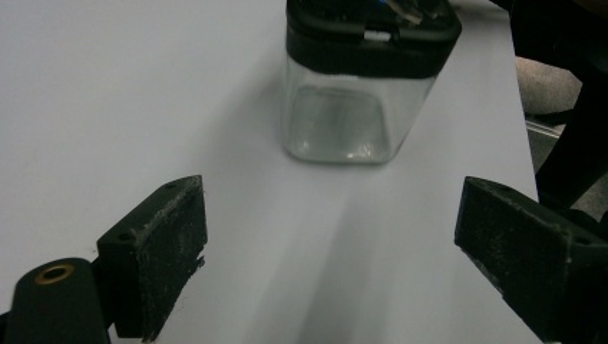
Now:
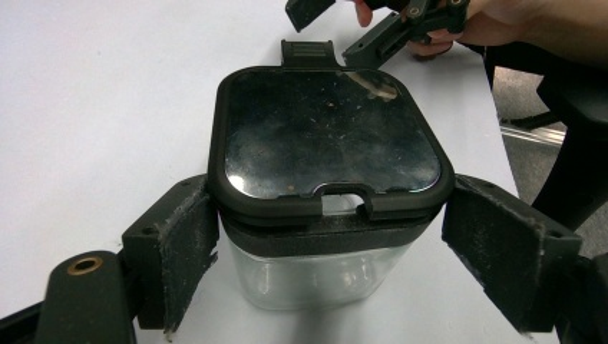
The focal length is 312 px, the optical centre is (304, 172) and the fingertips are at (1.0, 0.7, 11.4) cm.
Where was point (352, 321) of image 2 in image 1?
[371, 182]
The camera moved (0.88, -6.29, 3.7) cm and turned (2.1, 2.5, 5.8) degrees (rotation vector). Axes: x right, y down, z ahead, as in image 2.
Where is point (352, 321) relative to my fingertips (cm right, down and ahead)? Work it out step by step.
In image 1: (371, 182)
Lens distortion: small
With the camera's turn undone = (371, 182) rotated by (-2.1, -2.5, -5.8) degrees = (358, 187)
Parallax in y = 187 − 321 = -134 px
Pixels from centre = 187 − 172 = 15 px
Depth = (focal length × move down − pixels from centre × move ahead) ÷ parallax = (312 × (-6.29) − 15 × 3.7) ÷ (-134) = (-1962.48 − 55.5) ÷ (-134) = -2017.98 ÷ (-134) = 15.1 cm
Right of the camera = (x − centre x) × depth ÷ focal length = (352 − 304) × 15.1 ÷ 312 = 2.3 cm
Down from the camera = (y − centre y) × depth ÷ focal length = (321 − 172) × 15.1 ÷ 312 = 7.2 cm
Offset = (right, down, depth) − fingertips = (2.3, 7.2, 15.1) − (1.0, 0.7, 11.4) = (1.3, 6.5, 3.7) cm
Between the fingers? no
